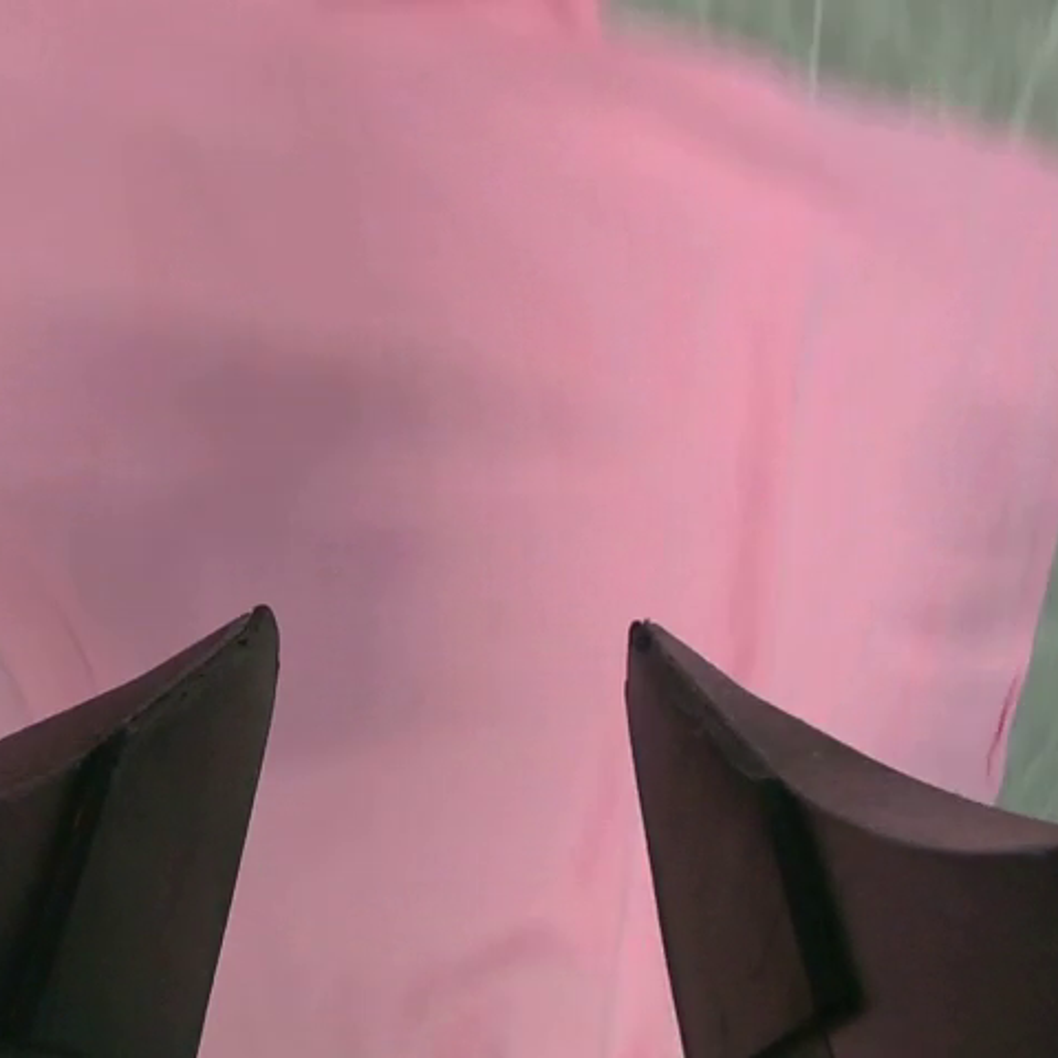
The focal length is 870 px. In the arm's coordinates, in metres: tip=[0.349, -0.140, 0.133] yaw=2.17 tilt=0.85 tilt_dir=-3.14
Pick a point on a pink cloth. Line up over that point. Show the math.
Pink cloth: pixel (466, 342)
Going straight down, the gripper lands at: (241, 521)
Offset right in the picture: about 0.072 m
Offset up in the picture: about 0.051 m
Picture right, in the arm's axes = (cos(yaw), sin(yaw)) = (cos(2.17), sin(2.17)) = (-0.564, 0.826)
Picture up, in the arm's axes = (-sin(yaw), cos(yaw)) = (-0.826, -0.564)
Move = offset right * picture right + offset up * picture up = 0.072 * (-0.564, 0.826) + 0.051 * (-0.826, -0.564) = (-0.083, 0.031) m
Goal = tip + move = (0.349, -0.140) + (-0.083, 0.031) = (0.266, -0.109) m
Length of the move = sqrt((-0.083)^2 + 0.031^2) = 0.089 m
Lined up before the move (within 0.02 m)? 0.089 >= 0.02, so no
